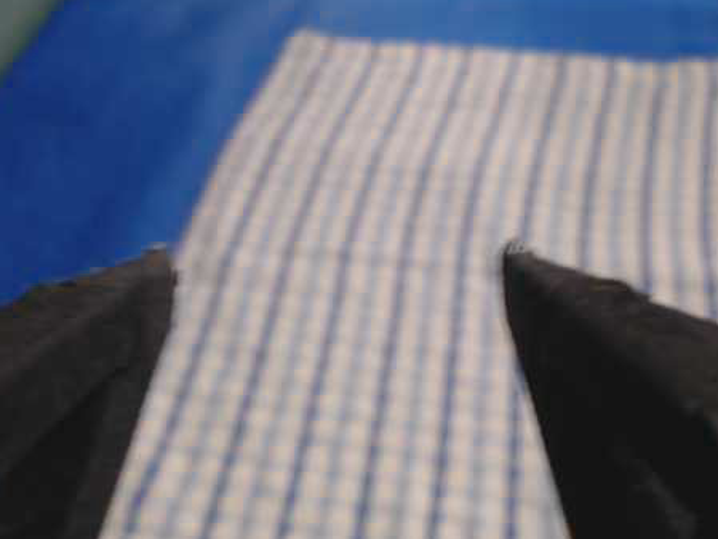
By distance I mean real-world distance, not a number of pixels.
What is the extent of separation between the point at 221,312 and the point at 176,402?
53mm

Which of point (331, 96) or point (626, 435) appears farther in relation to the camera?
point (331, 96)

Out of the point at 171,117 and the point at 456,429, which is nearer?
the point at 456,429

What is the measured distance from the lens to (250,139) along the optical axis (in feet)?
1.804

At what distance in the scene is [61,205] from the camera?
1.687ft

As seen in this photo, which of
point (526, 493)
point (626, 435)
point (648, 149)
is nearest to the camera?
point (626, 435)

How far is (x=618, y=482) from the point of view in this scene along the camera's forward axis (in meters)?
0.132

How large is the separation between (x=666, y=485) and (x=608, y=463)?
32mm

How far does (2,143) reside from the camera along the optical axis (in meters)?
0.557

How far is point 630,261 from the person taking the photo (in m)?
0.465

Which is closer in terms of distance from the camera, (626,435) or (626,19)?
(626,435)

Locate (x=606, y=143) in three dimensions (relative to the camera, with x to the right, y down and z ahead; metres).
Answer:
(0.129, -0.066, 0.532)

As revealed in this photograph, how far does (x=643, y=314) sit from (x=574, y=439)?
2.2 cm

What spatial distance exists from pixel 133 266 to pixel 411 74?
0.460 m

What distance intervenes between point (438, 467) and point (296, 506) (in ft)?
0.181

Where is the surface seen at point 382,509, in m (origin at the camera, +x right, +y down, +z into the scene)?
(0.009, 0.087, 0.374)

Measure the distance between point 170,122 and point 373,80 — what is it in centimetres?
11.9

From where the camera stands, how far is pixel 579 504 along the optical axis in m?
0.132

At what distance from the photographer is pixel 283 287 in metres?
0.463

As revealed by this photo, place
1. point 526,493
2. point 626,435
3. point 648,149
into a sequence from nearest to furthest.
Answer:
point 626,435, point 526,493, point 648,149

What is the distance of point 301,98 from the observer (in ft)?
1.891

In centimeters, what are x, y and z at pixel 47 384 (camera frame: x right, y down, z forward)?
(-3.5, 1.3, 11.3)

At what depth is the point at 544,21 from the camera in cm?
62.7
